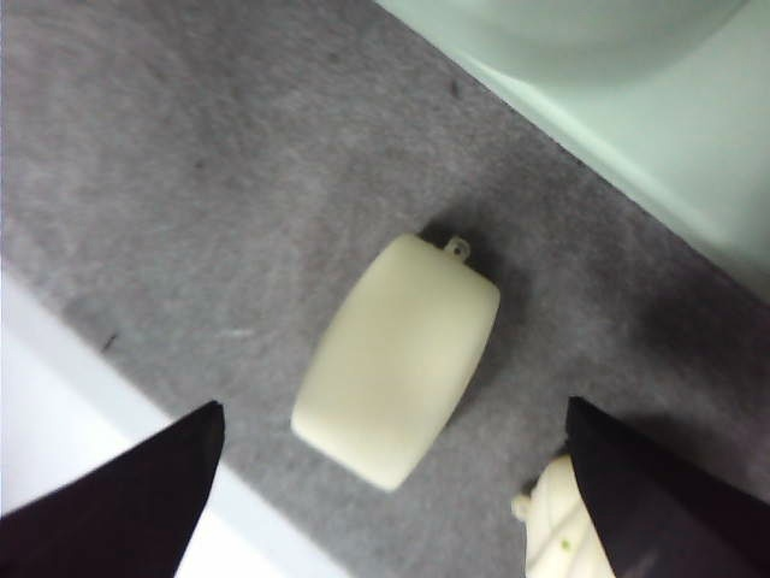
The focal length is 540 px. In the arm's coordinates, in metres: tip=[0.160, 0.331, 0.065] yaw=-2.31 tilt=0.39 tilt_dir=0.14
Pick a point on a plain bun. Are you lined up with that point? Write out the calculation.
Plain bun: pixel (397, 363)
Going straight down, the gripper lands at: (403, 411)
Offset right in the image: about -0.002 m
Offset up in the image: about 0.012 m
Image right, in the arm's axes = (cos(yaw), sin(yaw)) = (cos(-2.31), sin(-2.31)) = (-0.674, -0.739)
Image up, in the arm's axes = (-sin(yaw), cos(yaw)) = (0.739, -0.674)
Move = offset right * image right + offset up * image up = -0.002 * (-0.674, -0.739) + 0.012 * (0.739, -0.674) = (0.010, -0.007) m
Goal = tip + move = (0.160, 0.331) + (0.010, -0.007) = (0.170, 0.324) m
Length of the move = sqrt(0.010^2 + (-0.007)^2) = 0.012 m
Lined up (within 0.02 m)? 0.012 < 0.02, so yes
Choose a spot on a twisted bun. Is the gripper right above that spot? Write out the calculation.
Twisted bun: pixel (556, 530)
Going straight down, the gripper lands at: (403, 411)
Offset right in the image: about 0.036 m
Offset up in the image: about -0.035 m
Image right, in the arm's axes = (cos(yaw), sin(yaw)) = (cos(-2.31), sin(-2.31)) = (-0.674, -0.739)
Image up, in the arm's axes = (-sin(yaw), cos(yaw)) = (0.739, -0.674)
Move = offset right * image right + offset up * image up = 0.036 * (-0.674, -0.739) + (-0.035) * (0.739, -0.674) = (-0.050, -0.003) m
Goal = tip + move = (0.160, 0.331) + (-0.050, -0.003) = (0.110, 0.328) m
Length of the move = sqrt((-0.050)^2 + (-0.003)^2) = 0.050 m
Lined up (within 0.02 m)? 0.050 >= 0.02, so no
